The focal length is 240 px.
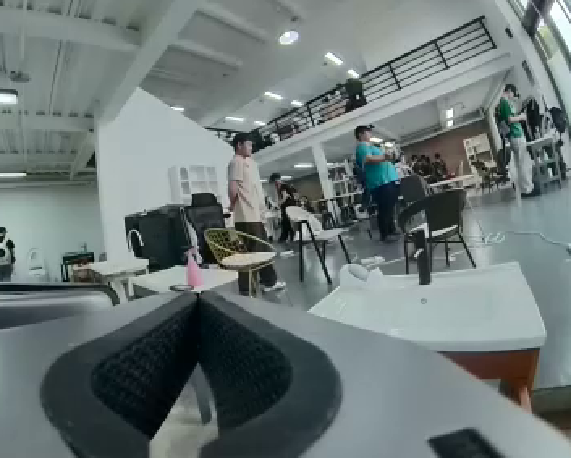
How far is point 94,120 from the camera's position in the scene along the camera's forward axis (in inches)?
93.95

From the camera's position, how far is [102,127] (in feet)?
7.82

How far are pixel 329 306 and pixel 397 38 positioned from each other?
694.2cm

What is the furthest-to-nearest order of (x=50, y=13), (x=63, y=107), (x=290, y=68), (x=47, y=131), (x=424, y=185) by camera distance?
(x=290, y=68) → (x=424, y=185) → (x=47, y=131) → (x=63, y=107) → (x=50, y=13)

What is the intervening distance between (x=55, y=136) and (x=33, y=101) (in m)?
1.32

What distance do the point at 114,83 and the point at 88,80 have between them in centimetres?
38.3

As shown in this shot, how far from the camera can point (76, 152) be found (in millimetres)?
3420

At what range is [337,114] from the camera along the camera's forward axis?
6.72 meters

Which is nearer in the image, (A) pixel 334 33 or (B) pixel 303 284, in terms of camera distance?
(B) pixel 303 284

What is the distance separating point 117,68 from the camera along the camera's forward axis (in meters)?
1.73

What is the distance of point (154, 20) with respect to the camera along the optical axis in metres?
1.26

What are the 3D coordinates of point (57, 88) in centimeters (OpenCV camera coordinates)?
(-250.5, -153.6, 165.4)

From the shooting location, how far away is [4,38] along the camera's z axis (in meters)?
0.71

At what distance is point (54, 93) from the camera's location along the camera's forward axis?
1.70 m

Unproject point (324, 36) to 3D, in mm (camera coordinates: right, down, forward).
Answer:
(1484, -5294, 5917)

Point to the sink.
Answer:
(442, 303)

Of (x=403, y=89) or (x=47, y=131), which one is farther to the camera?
(x=403, y=89)

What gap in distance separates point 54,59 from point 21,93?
2.579 ft
